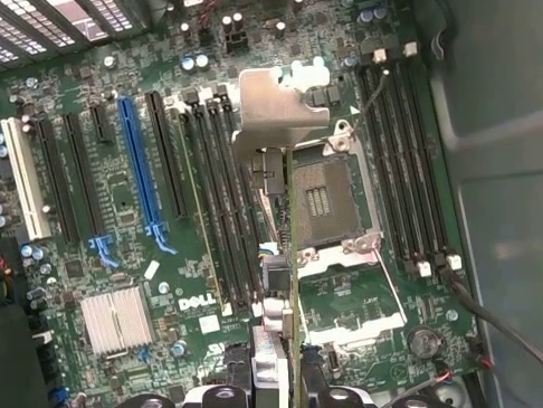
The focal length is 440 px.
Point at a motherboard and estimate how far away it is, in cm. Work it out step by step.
Location: (155, 236)
Opposite edges: (21, 249), (442, 152)
Span in the image = sqrt((442 - 21)**2 + (249 - 152)**2) = 432 px
Real span ~ 30.4 cm
Depth = focal length * real span / span in the image = 440 * 30.4 / 432 = 31.0 cm
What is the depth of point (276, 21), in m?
0.302
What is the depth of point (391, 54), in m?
0.286
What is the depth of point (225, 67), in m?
0.305
